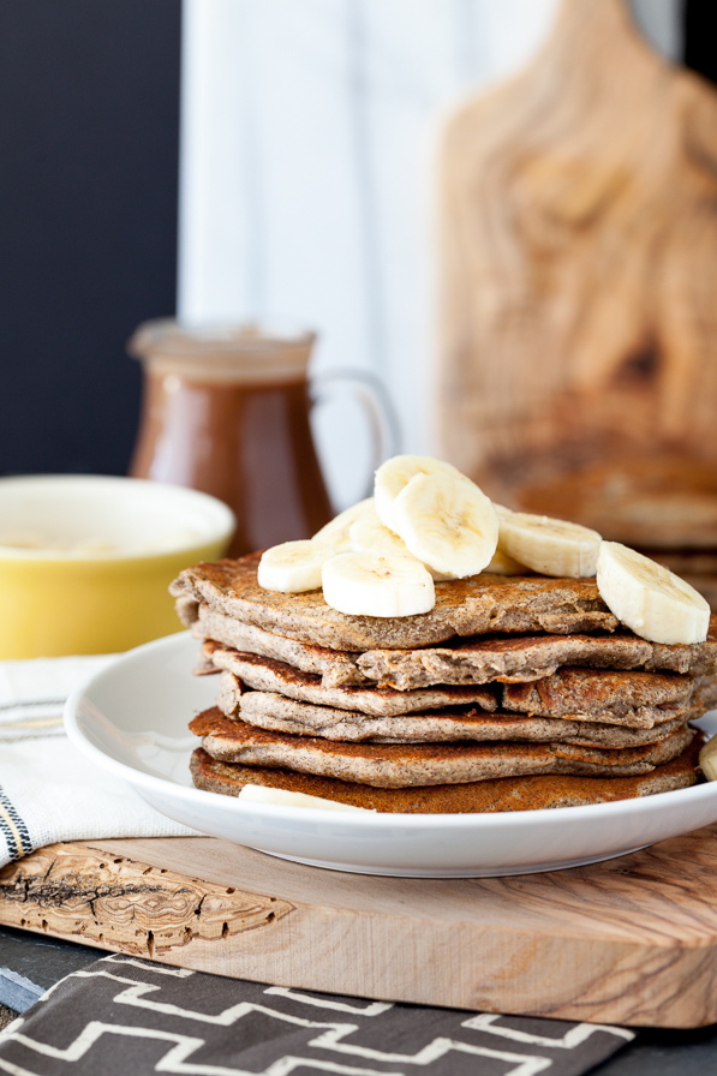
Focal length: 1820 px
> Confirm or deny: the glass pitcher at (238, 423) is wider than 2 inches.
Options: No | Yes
Yes
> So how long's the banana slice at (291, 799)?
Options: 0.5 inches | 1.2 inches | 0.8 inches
1.2 inches
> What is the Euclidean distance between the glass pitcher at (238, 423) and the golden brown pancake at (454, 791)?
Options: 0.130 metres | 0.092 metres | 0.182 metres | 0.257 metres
0.257 metres
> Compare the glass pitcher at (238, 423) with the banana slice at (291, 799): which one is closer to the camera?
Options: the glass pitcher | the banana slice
the banana slice
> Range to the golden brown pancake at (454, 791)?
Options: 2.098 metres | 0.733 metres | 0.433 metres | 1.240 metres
0.433 metres
